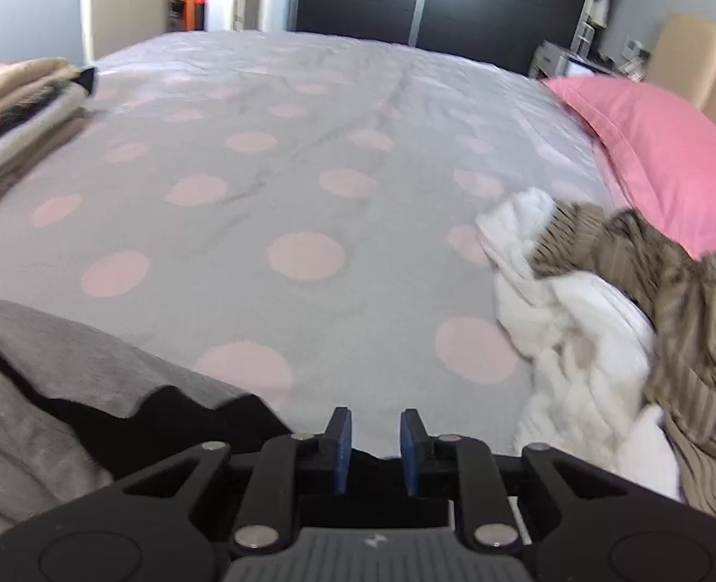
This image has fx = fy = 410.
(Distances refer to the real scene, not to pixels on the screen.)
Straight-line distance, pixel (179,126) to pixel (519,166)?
56.9 cm
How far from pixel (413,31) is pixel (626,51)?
121.1 cm
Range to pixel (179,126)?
59.3 cm
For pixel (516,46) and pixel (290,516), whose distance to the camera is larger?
Pixel (516,46)
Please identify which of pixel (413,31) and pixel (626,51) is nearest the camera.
Pixel (626,51)
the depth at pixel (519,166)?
63.5 cm
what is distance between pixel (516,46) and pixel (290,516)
257.2 cm
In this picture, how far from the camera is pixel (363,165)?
54.5 cm
